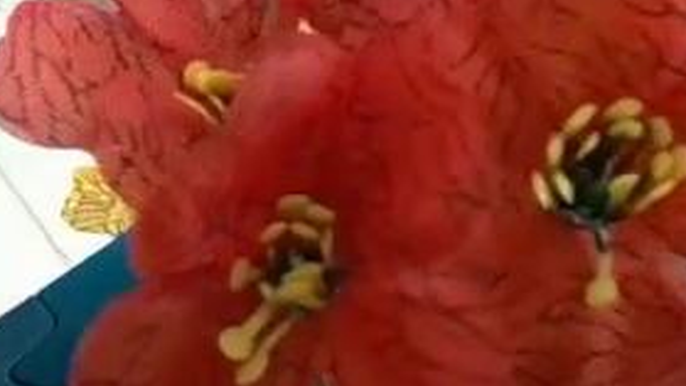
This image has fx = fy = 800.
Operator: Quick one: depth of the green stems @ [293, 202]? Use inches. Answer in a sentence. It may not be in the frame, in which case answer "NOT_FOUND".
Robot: NOT_FOUND
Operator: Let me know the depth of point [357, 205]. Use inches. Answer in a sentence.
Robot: The depth of point [357, 205] is 2.7 inches.
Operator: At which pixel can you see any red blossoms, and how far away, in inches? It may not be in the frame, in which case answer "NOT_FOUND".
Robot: [520, 156], 2.6 inches
